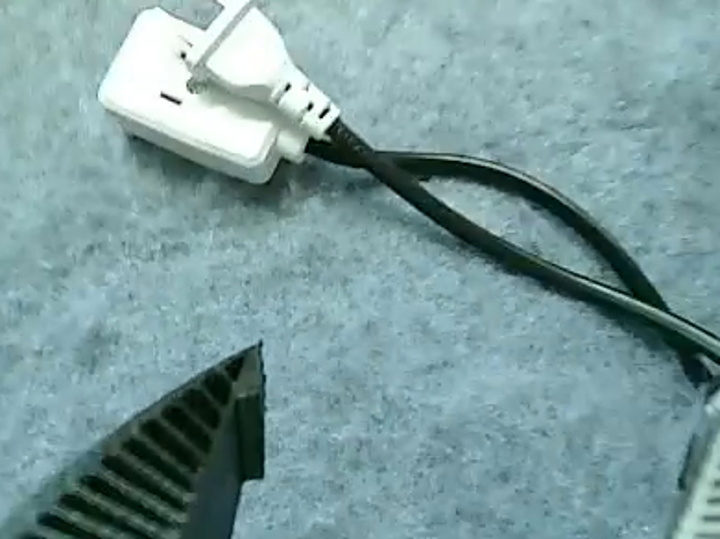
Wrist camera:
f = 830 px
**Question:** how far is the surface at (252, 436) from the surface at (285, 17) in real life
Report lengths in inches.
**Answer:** 6.9 inches.

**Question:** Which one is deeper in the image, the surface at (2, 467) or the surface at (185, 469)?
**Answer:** The surface at (2, 467).

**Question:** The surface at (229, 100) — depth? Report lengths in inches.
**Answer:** 9.2 inches.

